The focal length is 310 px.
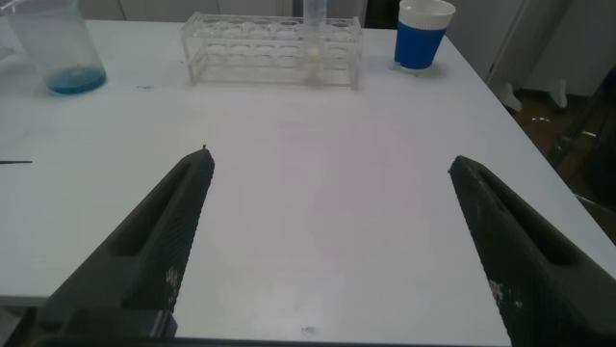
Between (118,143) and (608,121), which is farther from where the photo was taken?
(608,121)

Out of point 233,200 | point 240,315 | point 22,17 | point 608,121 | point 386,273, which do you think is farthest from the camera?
point 608,121

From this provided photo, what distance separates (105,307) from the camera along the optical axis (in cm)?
6.2

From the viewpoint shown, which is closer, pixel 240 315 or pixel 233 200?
pixel 240 315

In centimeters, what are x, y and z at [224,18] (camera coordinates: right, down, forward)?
(-11.8, -23.0, 45.2)

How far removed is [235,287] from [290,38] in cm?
33.7

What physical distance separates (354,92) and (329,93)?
3.6 centimetres

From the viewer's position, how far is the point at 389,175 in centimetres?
31.9

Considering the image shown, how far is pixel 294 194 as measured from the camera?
0.299 m

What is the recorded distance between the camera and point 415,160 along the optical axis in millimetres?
337

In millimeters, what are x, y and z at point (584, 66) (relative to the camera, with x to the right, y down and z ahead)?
(1469, -583, 1628)

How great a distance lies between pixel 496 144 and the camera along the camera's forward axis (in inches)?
14.24

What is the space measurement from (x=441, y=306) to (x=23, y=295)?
0.996ft

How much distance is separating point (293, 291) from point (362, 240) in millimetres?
73

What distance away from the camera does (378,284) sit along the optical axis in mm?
237

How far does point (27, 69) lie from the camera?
465mm

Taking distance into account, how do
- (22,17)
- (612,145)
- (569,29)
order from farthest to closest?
(569,29)
(612,145)
(22,17)

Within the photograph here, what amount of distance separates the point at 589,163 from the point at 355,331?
5.010 feet

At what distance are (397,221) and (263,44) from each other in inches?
11.43

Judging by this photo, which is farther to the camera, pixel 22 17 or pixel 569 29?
pixel 569 29

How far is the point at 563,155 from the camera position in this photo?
997mm

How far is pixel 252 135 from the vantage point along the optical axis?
36.0 cm

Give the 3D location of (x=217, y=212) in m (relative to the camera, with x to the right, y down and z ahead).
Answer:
(-0.080, 0.032, 0.282)
